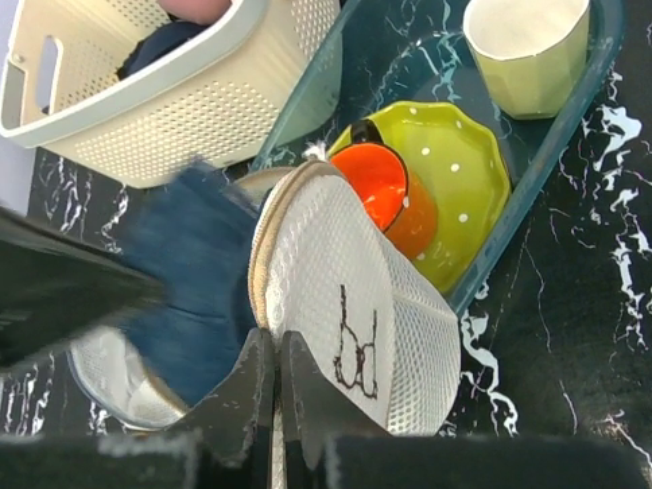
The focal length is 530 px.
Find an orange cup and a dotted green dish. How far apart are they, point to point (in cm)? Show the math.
Orange cup: at (399, 202), depth ≈ 40.1 cm
Dotted green dish: at (455, 155), depth ≈ 47.3 cm
Gap in the image plane ≈ 8.5 cm
Depth gap = 47.3 − 40.1 = 7.2 cm
Distance = √(gap in the image plane² + depth gap²) = √(8.5² + 7.2²) = 11.1 cm
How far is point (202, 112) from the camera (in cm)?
53.2
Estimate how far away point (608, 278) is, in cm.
40.4
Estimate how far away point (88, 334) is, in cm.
23.3
